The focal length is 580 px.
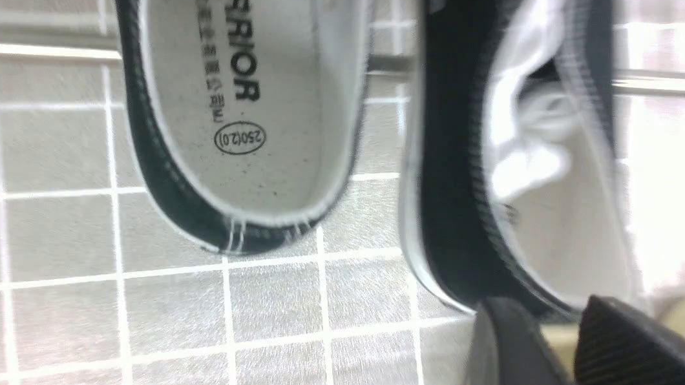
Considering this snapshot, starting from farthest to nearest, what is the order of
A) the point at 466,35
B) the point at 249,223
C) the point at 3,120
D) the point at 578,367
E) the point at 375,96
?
1. the point at 375,96
2. the point at 3,120
3. the point at 466,35
4. the point at 249,223
5. the point at 578,367

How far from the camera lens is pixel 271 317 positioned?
0.29m

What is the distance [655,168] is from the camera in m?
0.35

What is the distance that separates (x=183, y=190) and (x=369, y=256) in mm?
173

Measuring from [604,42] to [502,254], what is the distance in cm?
9.0

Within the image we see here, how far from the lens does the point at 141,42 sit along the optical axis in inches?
5.71

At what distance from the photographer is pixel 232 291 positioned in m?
0.29

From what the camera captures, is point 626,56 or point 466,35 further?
point 626,56

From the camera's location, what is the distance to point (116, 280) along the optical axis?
0.27 m

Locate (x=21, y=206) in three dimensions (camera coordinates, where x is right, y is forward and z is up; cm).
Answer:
(-14.6, 26.3, -0.6)

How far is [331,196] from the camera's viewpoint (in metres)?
0.15

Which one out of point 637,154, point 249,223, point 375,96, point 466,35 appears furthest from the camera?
point 637,154

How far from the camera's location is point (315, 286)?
0.30 m

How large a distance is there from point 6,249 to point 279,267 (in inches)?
4.90

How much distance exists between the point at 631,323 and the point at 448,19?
0.11m

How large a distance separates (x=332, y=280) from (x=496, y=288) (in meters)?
0.13

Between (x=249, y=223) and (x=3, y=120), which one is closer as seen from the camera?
(x=249, y=223)

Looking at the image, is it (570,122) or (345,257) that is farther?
(345,257)

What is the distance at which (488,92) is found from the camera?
0.557 ft

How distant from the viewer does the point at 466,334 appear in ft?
1.04

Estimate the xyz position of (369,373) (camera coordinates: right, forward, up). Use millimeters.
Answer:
(14, 302, -94)

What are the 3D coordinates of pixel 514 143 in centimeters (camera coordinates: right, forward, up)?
(5.3, 18.1, 1.5)

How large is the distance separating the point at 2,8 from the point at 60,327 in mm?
148
